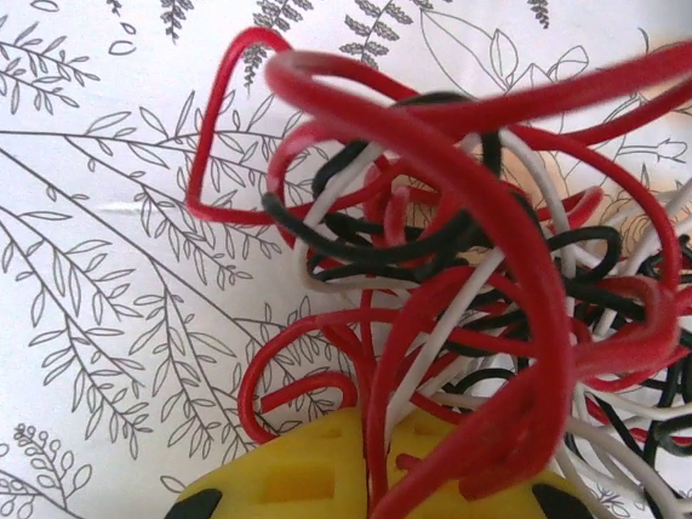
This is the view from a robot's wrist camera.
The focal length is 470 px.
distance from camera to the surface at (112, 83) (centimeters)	9.7
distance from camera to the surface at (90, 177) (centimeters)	9.6
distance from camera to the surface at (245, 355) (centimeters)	9.6
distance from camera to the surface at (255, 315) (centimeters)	9.7
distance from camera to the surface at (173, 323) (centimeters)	9.6
